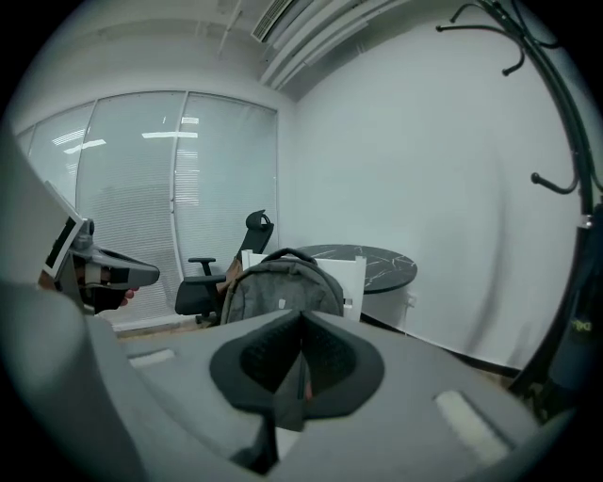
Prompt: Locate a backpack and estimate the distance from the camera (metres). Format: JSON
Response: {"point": [283, 283], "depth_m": 0.33}

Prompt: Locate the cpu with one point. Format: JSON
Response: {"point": null}

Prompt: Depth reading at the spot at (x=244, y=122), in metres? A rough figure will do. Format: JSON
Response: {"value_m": 1.29}

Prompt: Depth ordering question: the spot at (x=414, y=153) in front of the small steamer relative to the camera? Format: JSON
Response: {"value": null}

